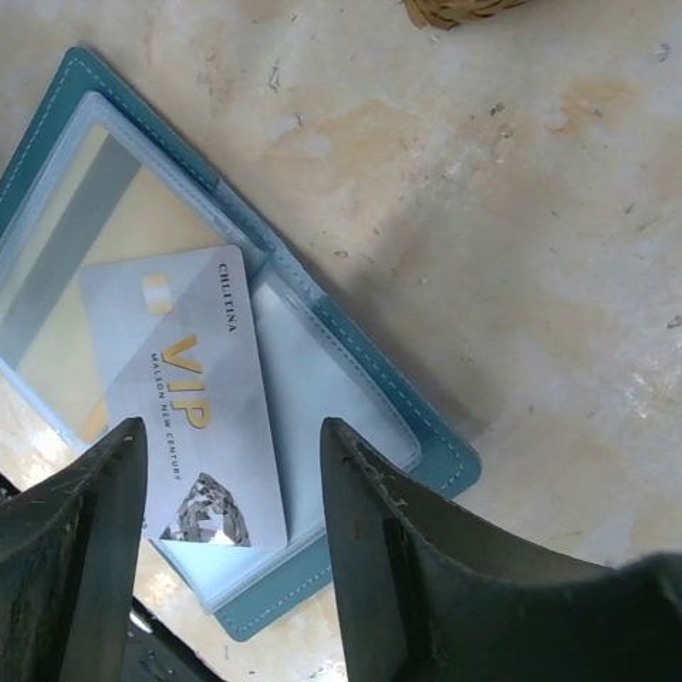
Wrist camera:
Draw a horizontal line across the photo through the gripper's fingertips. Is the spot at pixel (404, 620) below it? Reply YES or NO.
YES.
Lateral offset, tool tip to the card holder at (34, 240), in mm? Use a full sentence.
The side offset from the fingertips to the card holder at (34, 240) works out to 61 mm to the left.
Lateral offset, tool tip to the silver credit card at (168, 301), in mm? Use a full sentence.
The side offset from the fingertips to the silver credit card at (168, 301) works out to 19 mm to the left.
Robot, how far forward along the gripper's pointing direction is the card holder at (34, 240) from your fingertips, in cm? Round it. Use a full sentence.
Looking down the gripper's axis, the fingertips are behind the card holder at (34, 240) by 6 cm.
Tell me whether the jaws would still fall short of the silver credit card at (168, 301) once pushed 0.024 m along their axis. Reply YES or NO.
YES
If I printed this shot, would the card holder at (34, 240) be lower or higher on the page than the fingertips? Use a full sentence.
The card holder at (34, 240) is higher in the shot.
